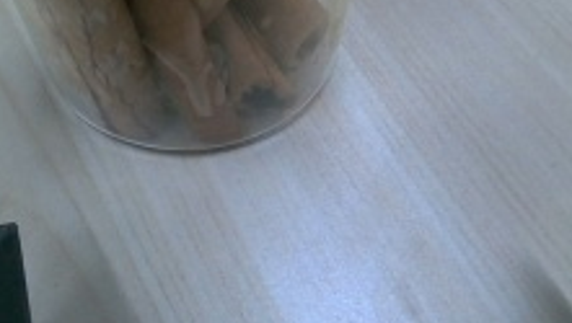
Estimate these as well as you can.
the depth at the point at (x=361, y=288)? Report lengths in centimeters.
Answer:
10.1
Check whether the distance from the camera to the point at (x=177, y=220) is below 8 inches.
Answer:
yes
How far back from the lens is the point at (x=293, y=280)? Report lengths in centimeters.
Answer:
10.1
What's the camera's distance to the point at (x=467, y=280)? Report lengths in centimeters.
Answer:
10.2
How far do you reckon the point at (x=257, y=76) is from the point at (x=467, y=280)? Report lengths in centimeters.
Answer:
5.3
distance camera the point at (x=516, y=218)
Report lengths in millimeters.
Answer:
110
